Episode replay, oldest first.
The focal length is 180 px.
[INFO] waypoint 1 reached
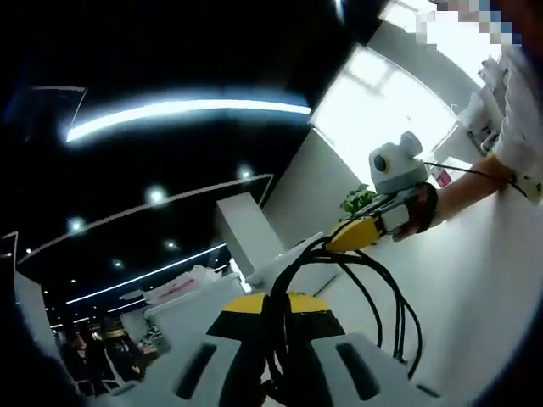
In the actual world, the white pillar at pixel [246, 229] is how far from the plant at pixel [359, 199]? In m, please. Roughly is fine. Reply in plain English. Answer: The segment joining the white pillar at pixel [246, 229] and the plant at pixel [359, 199] has a length of 2.4 metres.
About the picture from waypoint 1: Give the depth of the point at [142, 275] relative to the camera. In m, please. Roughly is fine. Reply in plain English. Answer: The estimated depth of the point at [142, 275] from the camera is 3.7 metres.
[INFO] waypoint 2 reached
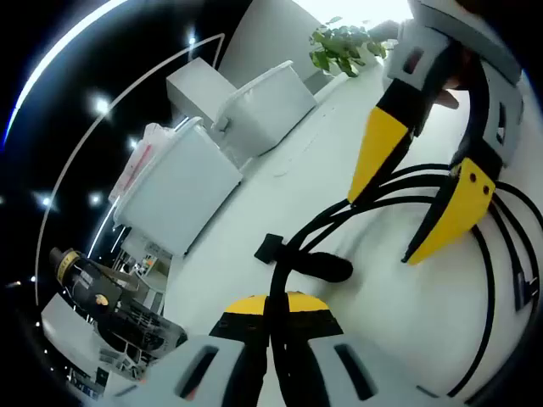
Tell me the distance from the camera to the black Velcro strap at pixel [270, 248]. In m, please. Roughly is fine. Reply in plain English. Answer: The camera sees the black Velcro strap at pixel [270, 248] at a depth of 0.2 metres.
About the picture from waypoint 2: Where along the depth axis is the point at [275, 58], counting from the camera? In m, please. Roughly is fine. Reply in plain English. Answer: Relative to the camera, the point at [275, 58] sits at a depth of 2.3 metres.
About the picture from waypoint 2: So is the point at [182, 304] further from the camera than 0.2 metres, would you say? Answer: yep
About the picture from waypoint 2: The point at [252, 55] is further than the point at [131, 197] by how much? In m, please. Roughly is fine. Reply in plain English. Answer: The depth gap between the point at [131, 197] and the farther point at [252, 55] is 2.1 metres.
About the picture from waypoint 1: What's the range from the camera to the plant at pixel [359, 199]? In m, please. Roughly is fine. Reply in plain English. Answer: Measured from the camera, the plant at pixel [359, 199] is 1.0 metres away.
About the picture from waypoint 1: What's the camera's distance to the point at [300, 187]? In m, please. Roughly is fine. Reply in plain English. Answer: Measured from the camera, the point at [300, 187] is 3.6 metres away.
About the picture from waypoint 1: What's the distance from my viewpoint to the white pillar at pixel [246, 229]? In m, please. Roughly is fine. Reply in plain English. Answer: The image puts the white pillar at pixel [246, 229] at a depth of 3.1 metres.
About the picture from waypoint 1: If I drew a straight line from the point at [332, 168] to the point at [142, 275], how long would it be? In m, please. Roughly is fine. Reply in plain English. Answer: The estimated distance from the point at [142, 275] to the point at [332, 168] is 5.5 metres.
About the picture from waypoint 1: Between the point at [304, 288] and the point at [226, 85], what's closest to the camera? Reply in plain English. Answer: Of the point at [304, 288] and the point at [226, 85], the shallower in depth is the point at [304, 288].
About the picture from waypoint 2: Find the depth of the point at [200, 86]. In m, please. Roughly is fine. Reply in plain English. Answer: From where the picture was taken, the point at [200, 86] is about 2.2 metres away.
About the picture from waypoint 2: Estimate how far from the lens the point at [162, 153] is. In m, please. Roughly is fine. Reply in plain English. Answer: The camera sees the point at [162, 153] at a depth of 0.4 metres.
